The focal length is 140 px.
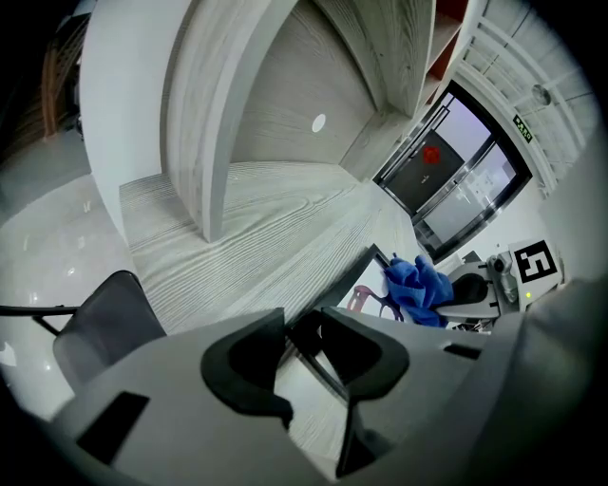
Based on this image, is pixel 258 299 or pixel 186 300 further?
pixel 258 299

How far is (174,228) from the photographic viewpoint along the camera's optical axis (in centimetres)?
10.0

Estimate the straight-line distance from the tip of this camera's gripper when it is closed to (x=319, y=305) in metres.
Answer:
0.008

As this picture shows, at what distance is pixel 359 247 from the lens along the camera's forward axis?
0.731ft

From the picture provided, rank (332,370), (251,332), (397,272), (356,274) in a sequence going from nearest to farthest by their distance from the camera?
(251,332) < (332,370) < (356,274) < (397,272)

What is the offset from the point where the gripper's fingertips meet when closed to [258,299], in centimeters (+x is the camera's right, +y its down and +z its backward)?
(-4.2, -0.8, 0.6)

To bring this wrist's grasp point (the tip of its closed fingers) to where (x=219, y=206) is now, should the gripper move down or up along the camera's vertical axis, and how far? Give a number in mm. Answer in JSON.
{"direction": "up", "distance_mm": 78}

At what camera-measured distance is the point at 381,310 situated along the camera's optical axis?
5.73 inches

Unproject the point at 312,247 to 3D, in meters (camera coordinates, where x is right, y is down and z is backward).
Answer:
(0.010, 0.007, -0.169)

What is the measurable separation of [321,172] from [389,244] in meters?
0.27

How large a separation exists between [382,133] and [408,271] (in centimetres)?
54.4

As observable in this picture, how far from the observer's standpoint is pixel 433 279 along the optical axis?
157mm

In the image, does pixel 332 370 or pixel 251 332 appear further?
pixel 332 370

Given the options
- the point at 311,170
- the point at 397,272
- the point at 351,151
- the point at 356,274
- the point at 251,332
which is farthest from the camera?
the point at 351,151

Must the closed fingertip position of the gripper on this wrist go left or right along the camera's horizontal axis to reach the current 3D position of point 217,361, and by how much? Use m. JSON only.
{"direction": "left", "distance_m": 0.044}

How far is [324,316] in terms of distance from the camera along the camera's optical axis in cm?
10.1

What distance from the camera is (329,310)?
0.10 m

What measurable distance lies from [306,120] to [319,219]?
23.3cm

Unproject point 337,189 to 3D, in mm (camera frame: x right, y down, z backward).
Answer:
(89, -136, -353)

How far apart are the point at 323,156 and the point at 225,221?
0.43 m

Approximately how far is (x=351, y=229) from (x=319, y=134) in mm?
278

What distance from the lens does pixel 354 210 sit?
31.5cm

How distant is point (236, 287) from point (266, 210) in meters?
0.10

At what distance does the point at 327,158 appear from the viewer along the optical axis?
46.9 cm

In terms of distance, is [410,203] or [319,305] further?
[410,203]

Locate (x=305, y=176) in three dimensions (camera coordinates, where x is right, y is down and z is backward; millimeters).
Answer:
(4, -148, -305)

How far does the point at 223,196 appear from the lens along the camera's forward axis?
85mm
